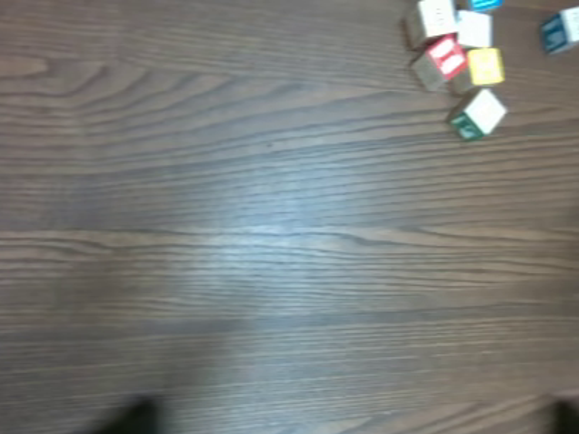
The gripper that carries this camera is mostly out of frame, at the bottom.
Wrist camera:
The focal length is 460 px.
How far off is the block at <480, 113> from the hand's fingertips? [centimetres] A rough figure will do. Approximately 36 cm.
